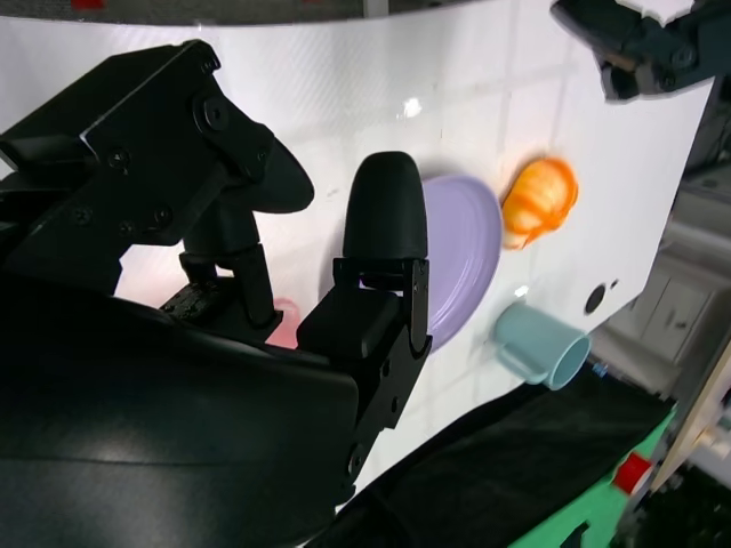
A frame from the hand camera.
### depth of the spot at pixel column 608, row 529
Somewhere near 112 cm.

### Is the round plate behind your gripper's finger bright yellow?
No, the plate is light purple.

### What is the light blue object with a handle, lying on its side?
A mug

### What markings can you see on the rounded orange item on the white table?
It has darker orange stripes across a paler orange surface.

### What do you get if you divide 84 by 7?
Dividing 84 by 7 gives 12.

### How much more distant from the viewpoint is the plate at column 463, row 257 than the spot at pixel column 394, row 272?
Close to 33 cm.

